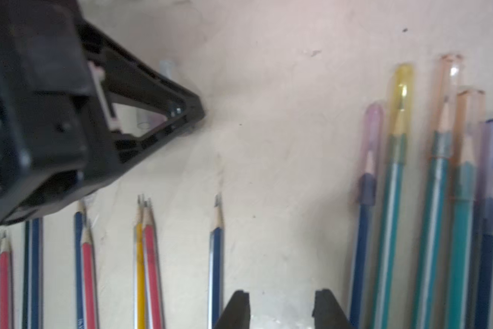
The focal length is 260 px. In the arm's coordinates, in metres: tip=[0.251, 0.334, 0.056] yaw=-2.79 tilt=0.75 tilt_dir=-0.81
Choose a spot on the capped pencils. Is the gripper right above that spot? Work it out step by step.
Capped pencils: pixel (430, 221)
Where the gripper would land: (311, 285)
Gap right in the picture ≈ 0.057 m
Gap up in the picture ≈ 0.030 m
Picture right, in the arm's axes = (cos(yaw), sin(yaw)) = (cos(-2.79), sin(-2.79)) = (-0.939, -0.344)
Picture up, in the arm's axes = (-sin(yaw), cos(yaw)) = (0.344, -0.939)
Move = gap right × picture right + gap up × picture up = 0.057 × (-0.939, -0.344) + 0.030 × (0.344, -0.939) = (-0.043, -0.048) m
New position = tip + move = (0.251, 0.334) + (-0.043, -0.048) = (0.208, 0.286) m
Length of the move = √((-0.043)² + (-0.048)²) = 0.064 m
Lined up (within 0.02 m)? 0.064 ≥ 0.02, so no
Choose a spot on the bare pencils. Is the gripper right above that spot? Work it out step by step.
Bare pencils: pixel (149, 273)
Where the gripper would land: (311, 285)
Gap right in the picture ≈ -0.103 m
Gap up in the picture ≈ 0.000 m
Picture right, in the arm's axes = (cos(yaw), sin(yaw)) = (cos(-2.79), sin(-2.79)) = (-0.939, -0.344)
Picture up, in the arm's axes = (-sin(yaw), cos(yaw)) = (0.344, -0.939)
Move = gap right × picture right + gap up × picture up = -0.103 × (-0.939, -0.344) + 0.000 × (0.344, -0.939) = (0.097, 0.035) m
New position = tip + move = (0.251, 0.334) + (0.097, 0.035) = (0.348, 0.369) m
Length of the move = √(0.097² + 0.035²) = 0.103 m
Lined up (within 0.02 m)? 0.103 ≥ 0.02, so no
